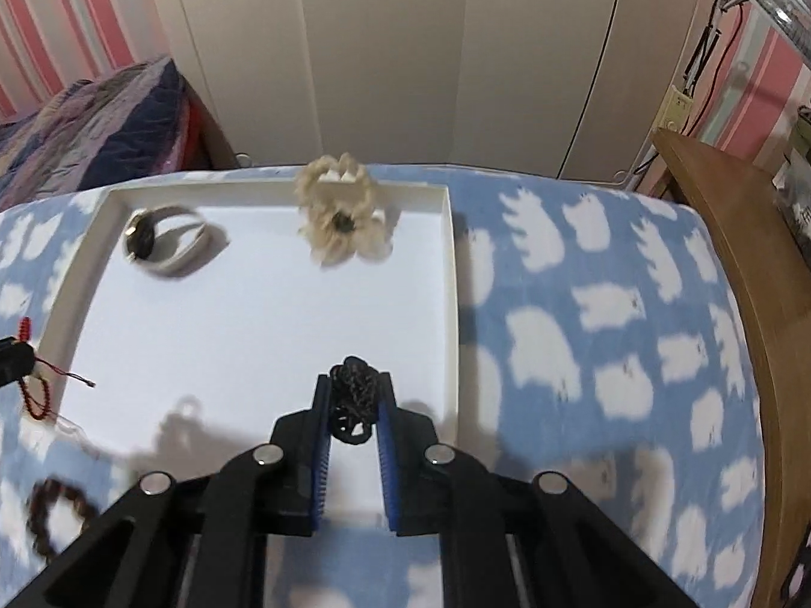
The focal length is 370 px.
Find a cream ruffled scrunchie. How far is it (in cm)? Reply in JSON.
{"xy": [342, 227], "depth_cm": 28.9}
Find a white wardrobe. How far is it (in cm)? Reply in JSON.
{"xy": [482, 29], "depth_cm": 72.7}
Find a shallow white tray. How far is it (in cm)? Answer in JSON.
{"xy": [194, 363], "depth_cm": 25.7}
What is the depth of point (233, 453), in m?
0.224
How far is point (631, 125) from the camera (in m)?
0.858
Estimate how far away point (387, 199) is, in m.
0.302
